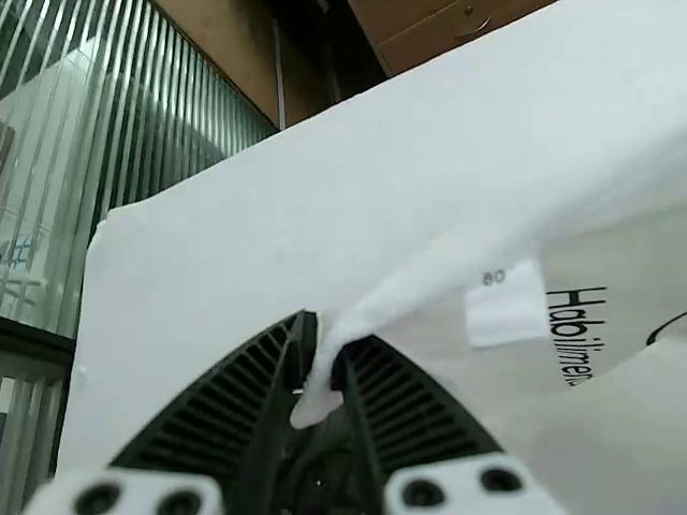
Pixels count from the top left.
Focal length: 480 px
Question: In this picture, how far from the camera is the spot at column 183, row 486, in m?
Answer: ~0.072 metres

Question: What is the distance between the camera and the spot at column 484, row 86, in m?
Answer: ~0.488 metres

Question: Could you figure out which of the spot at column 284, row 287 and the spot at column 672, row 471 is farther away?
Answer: the spot at column 284, row 287

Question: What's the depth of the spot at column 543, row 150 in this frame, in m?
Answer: ~0.426 metres

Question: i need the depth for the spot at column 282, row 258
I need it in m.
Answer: ~0.511 metres

